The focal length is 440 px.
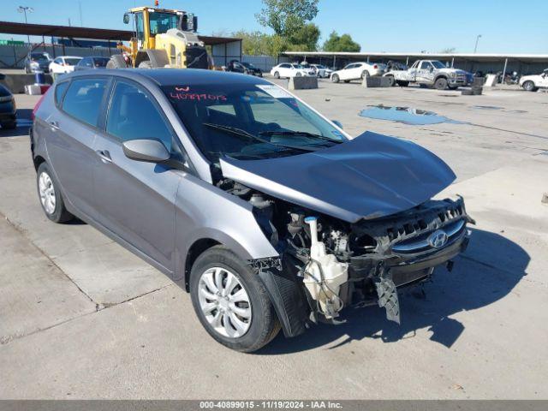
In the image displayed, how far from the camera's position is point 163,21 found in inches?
766

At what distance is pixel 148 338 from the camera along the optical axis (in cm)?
315

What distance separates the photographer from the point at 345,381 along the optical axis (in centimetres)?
280

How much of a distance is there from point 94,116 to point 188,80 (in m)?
0.99

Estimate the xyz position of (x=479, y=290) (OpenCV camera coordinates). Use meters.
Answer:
(1.85, 0.77, 3.99)

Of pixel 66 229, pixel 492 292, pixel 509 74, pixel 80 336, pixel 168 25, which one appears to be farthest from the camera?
pixel 509 74

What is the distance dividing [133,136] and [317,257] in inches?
75.5

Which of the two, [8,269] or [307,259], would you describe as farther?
[8,269]

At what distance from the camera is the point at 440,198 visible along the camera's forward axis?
250 inches

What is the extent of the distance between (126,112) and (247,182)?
1.52 m

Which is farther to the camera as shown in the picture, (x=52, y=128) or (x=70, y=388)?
(x=52, y=128)

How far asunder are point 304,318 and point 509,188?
19.1ft

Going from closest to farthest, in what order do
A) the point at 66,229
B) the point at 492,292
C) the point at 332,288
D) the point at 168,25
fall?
the point at 332,288, the point at 492,292, the point at 66,229, the point at 168,25

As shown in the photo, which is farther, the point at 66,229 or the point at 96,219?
the point at 66,229

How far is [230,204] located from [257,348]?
969 millimetres

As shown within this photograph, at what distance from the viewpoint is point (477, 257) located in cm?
466

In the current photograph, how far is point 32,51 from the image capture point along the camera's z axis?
170 ft

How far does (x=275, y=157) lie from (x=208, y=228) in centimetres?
80

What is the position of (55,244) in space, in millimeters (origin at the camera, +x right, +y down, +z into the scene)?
(-2279, 406, 4602)

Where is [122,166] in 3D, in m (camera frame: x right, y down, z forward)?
(-1.22, -0.32, 3.58)

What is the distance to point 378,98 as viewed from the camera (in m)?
23.8

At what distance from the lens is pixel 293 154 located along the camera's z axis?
3412 mm

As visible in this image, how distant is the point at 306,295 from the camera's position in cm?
276
